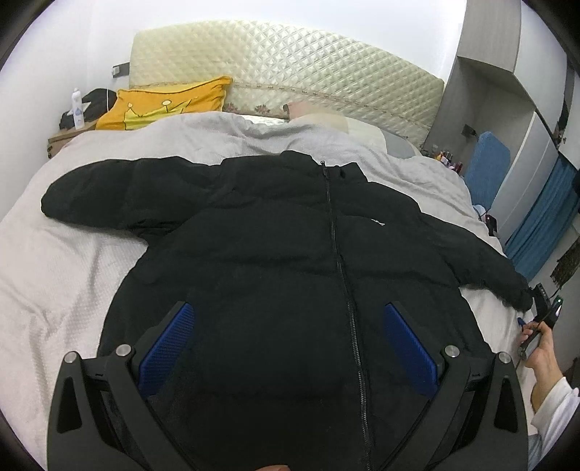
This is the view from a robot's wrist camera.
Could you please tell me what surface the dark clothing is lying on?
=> It is lying on a bed with a pale cover.
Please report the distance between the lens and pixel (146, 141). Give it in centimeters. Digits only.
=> 48.5
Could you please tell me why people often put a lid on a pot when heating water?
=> A lid keeps heat in, so the water boils sooner.
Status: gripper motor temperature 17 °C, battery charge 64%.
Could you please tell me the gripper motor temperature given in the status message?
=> The gripper motor temperature is 17 °C.
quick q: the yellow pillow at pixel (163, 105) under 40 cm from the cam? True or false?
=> false
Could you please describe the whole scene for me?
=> A dark zip-up garment is spread out with its sleeves stretched wide on a pale bed. Behind it are a padded, light-coloured headboard and a yellow pillow, and two dark gripper fingers with blue pads reach in from the bottom. Part of a person's hand and arm is visible at the right edge.
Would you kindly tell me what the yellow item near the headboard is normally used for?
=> It is a pillow, normally used to support the head while resting.
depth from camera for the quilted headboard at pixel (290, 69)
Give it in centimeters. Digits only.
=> 81.4
